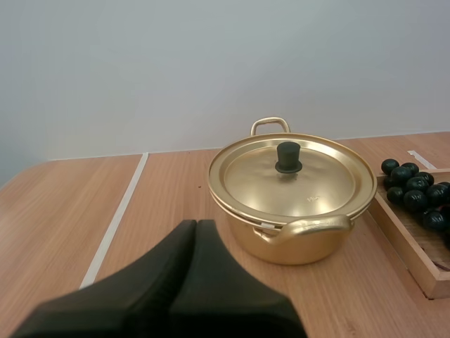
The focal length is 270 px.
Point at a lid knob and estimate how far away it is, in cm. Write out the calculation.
Position in the image: (288, 151)
Endpoints: (288, 141), (288, 172)
Span in the image = 172 − 141 = 31 px
True span ≈ 3.1 cm
Depth = focal length × true span ÷ span in the image = 270 × 3.1 ÷ 31 = 27.0 cm
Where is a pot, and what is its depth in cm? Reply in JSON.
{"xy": [292, 191], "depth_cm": 25.6}
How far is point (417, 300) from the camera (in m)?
0.234
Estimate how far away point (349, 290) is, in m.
0.247
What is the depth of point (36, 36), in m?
0.395
